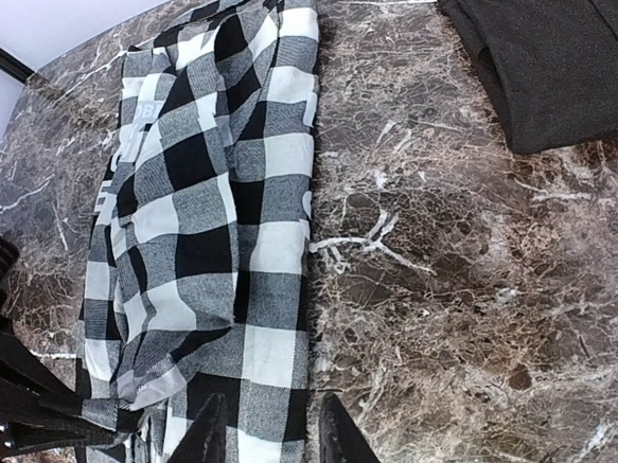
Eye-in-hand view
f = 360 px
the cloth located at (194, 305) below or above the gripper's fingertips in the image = above
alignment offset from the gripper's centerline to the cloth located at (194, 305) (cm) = 5.2 left and 6.3 down
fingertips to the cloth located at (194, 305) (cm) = 15.0
